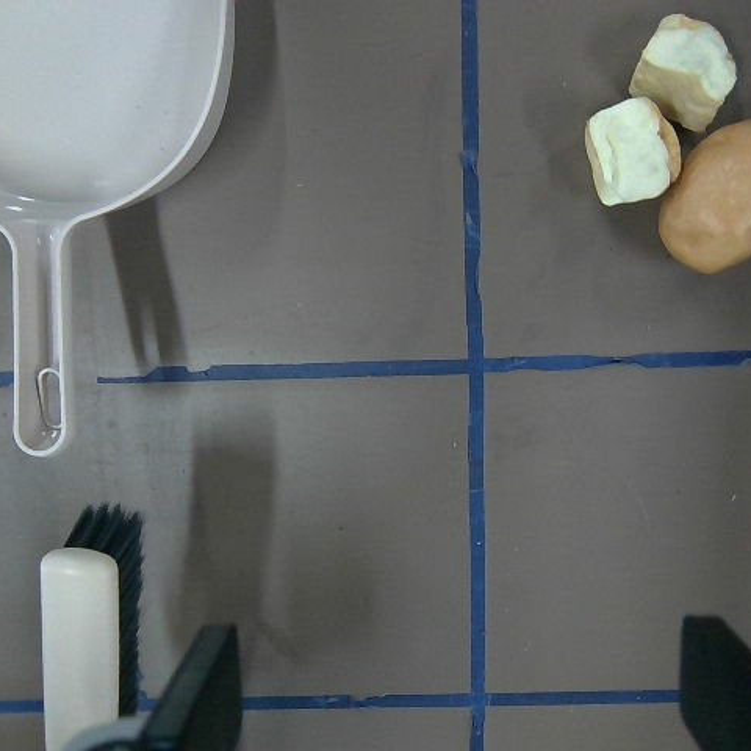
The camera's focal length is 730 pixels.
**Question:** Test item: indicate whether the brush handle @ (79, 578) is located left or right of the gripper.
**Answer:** Left, no doubt.

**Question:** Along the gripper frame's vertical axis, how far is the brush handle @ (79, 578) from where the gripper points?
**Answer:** It's 0.072m down.

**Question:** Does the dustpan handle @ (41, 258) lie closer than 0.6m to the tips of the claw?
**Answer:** Yes

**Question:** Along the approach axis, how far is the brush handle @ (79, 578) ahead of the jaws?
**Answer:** Approx. 0.213m.

